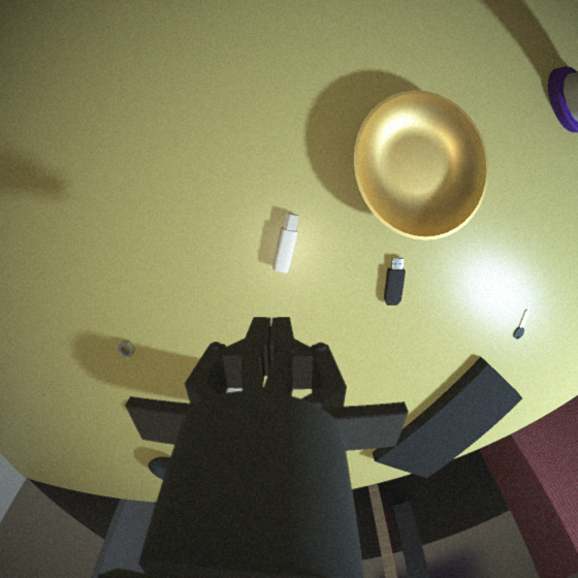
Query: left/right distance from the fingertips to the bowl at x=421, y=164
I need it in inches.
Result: 5.4 inches right
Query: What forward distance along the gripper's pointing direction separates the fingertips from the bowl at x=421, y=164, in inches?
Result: 5.7 inches
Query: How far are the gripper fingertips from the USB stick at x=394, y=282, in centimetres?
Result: 18.2 centimetres
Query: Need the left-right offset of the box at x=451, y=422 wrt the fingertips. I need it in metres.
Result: 0.252 metres right
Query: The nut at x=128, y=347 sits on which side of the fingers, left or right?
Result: left
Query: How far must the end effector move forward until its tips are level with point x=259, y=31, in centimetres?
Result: 15.3 centimetres
